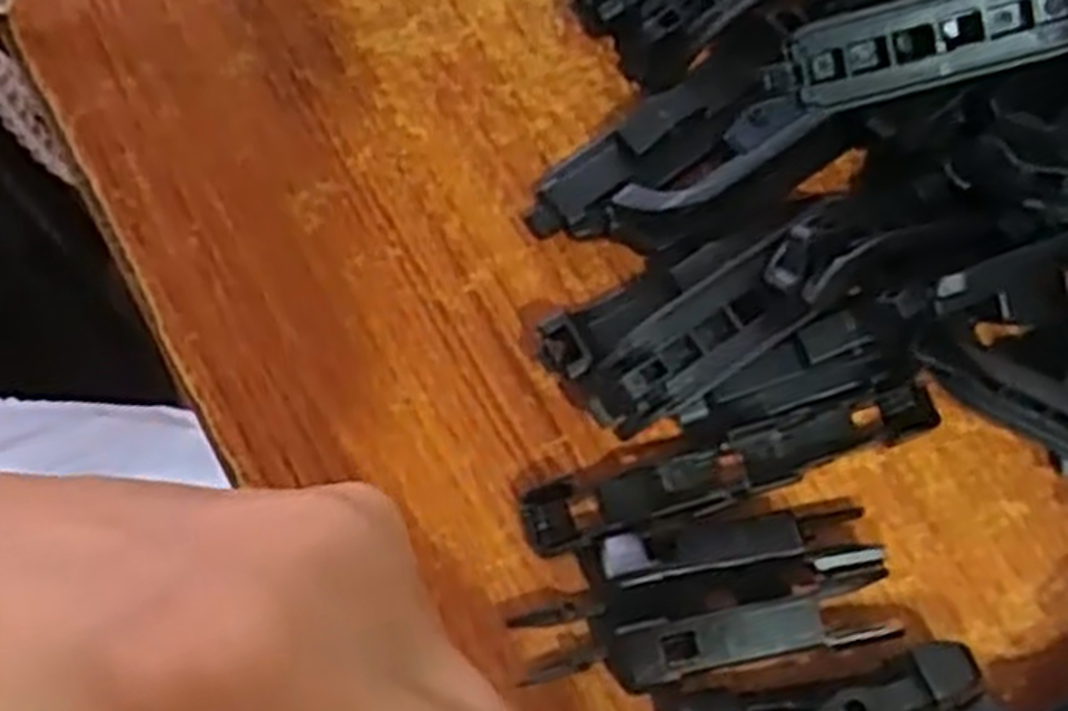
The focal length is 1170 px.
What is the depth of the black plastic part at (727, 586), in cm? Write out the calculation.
Opposite edges: (508, 626), (881, 546)
Actual size: about 7.5 cm
Size in the image = sqrt((881 - 508)^2 + (626 - 546)^2) = 381 px
Distance from the camera = focal length * actual size / size in the image = 1170 * 7.5 / 381 = 23.0 cm
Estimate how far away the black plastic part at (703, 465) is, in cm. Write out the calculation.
Opposite edges: (520, 524), (933, 406)
Actual size: about 8.8 cm
Size in the image = sqrt((933 - 520)^2 + (524 - 406)^2) = 430 px
Distance from the camera = focal length * actual size / size in the image = 1170 * 8.8 / 430 = 23.9 cm
